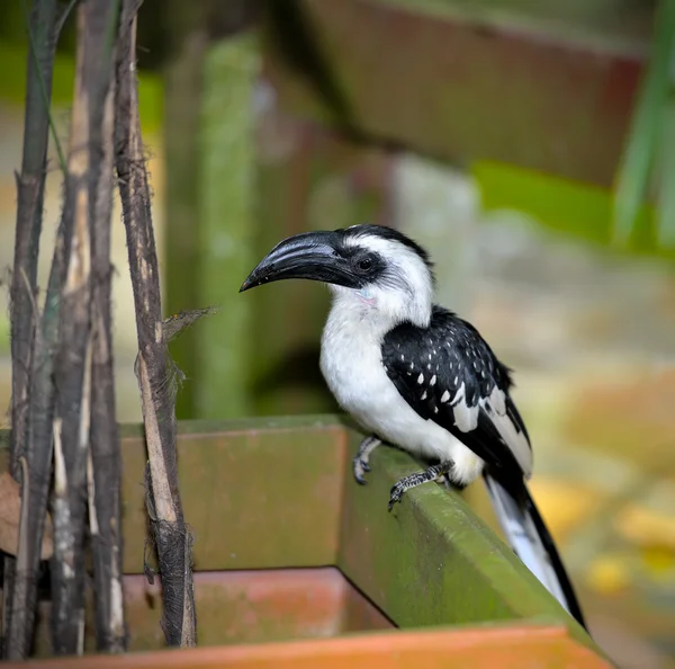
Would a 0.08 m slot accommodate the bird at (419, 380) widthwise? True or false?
False.
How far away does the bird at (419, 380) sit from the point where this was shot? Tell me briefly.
1.25 m or so.
